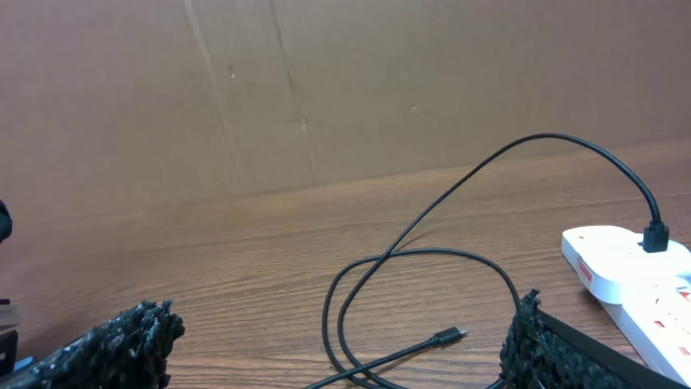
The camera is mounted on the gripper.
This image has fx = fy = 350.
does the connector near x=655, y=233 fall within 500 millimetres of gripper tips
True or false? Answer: true
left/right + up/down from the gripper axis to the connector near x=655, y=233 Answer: 231 millimetres right, 63 millimetres down
